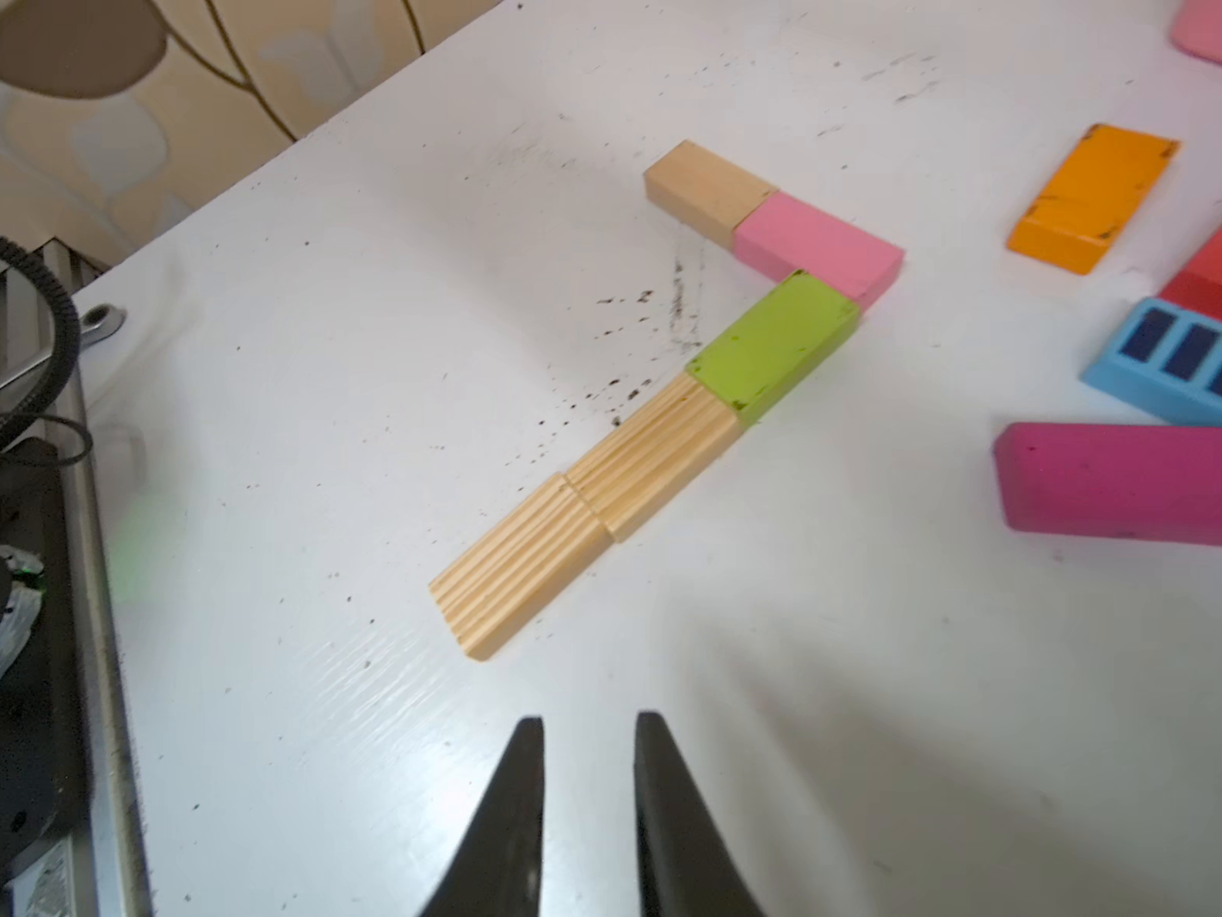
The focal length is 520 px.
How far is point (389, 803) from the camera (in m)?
0.17
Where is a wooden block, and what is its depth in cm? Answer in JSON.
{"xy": [635, 471], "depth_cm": 18.6}
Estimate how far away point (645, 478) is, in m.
0.18
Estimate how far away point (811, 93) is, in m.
0.27
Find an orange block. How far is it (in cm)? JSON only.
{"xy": [1077, 217], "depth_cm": 18.6}
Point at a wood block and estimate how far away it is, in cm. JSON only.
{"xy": [548, 542], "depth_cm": 18.1}
